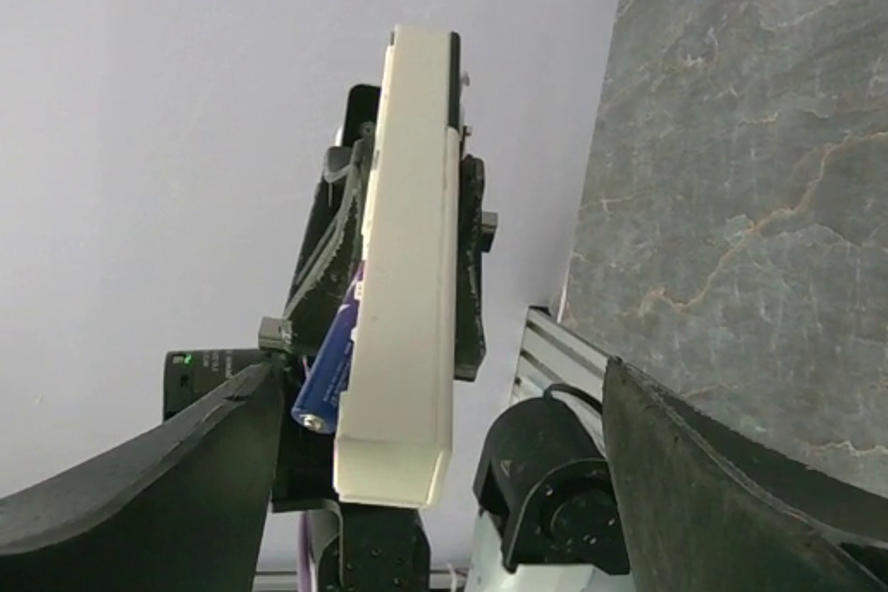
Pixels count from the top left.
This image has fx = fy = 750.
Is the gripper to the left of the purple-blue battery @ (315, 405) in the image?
No
